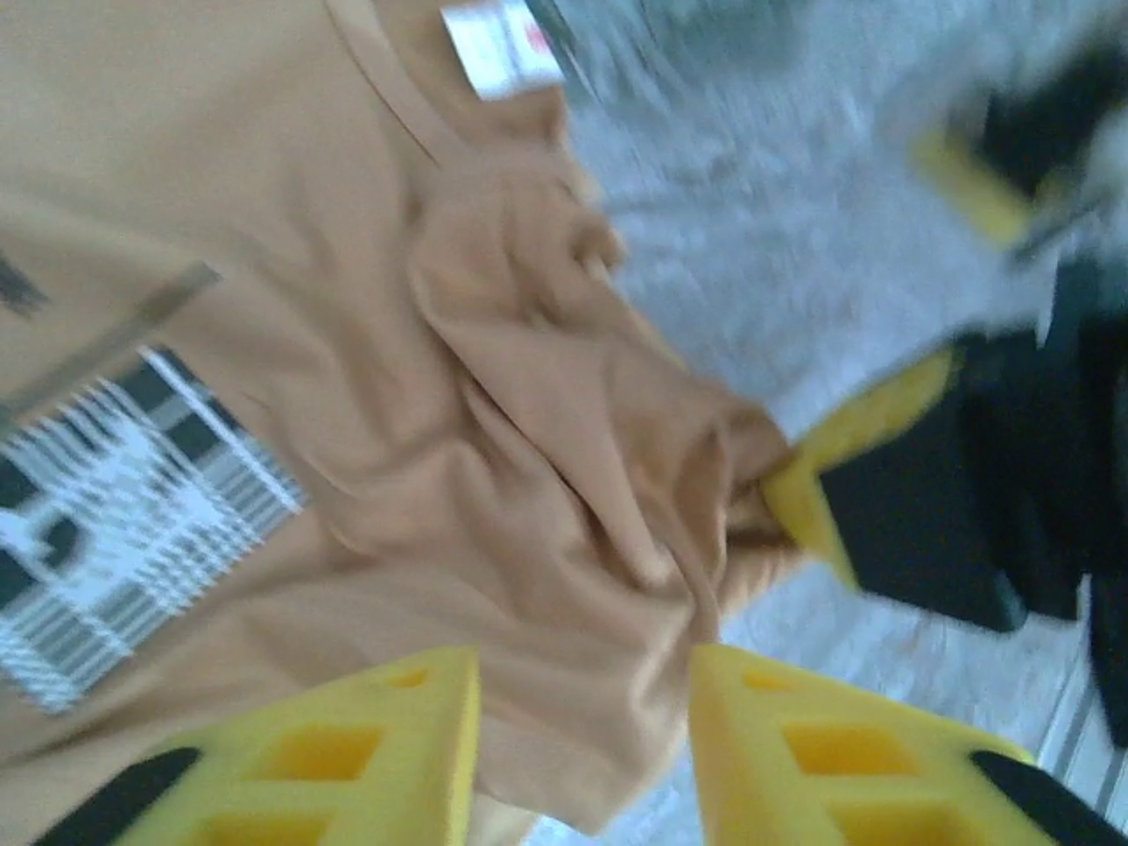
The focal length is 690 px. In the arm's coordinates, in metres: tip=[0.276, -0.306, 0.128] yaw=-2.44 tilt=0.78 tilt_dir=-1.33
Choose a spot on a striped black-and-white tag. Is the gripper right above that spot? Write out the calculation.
Striped black-and-white tag: pixel (138, 492)
Spot straight below the gripper: (424, 635)
Offset right in the image ≈ -0.075 m
Offset up in the image ≈ 0.036 m
Image right, in the arm's axes = (cos(yaw), sin(yaw)) = (cos(-2.44), sin(-2.44)) = (-0.764, -0.645)
Image up, in the arm's axes = (-sin(yaw), cos(yaw)) = (0.645, -0.764)
Move = offset right × image right + offset up × image up = -0.075 × (-0.764, -0.645) + 0.036 × (0.645, -0.764) = (0.081, 0.021) m
New position = tip + move = (0.276, -0.306) + (0.081, 0.021) = (0.357, -0.285) m
Length of the move = √(0.081² + 0.021²) = 0.084 m
Lined up (within 0.02 m)? 0.084 ≥ 0.02, so no
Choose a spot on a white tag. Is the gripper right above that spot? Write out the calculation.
White tag: pixel (499, 39)
Spot straight below the gripper: (424, 635)
Offset right in the image ≈ 0.015 m
Offset up in the image ≈ 0.197 m
Image right, in the arm's axes = (cos(yaw), sin(yaw)) = (cos(-2.44), sin(-2.44)) = (-0.764, -0.645)
Image up, in the arm's axes = (-sin(yaw), cos(yaw)) = (0.645, -0.764)
Move = offset right × image right + offset up × image up = 0.015 × (-0.764, -0.645) + 0.197 × (0.645, -0.764) = (0.116, -0.160) m
New position = tip + move = (0.276, -0.306) + (0.116, -0.160) = (0.392, -0.466) m
Length of the move = √(0.116² + (-0.160)²) = 0.198 m
Lined up (within 0.02 m)? 0.198 ≥ 0.02, so no
